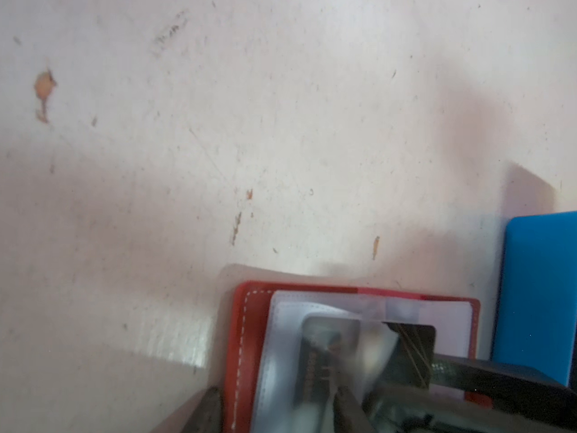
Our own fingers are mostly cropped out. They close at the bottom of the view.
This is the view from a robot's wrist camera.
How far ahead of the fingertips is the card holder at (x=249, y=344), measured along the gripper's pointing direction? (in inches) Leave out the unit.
0.4
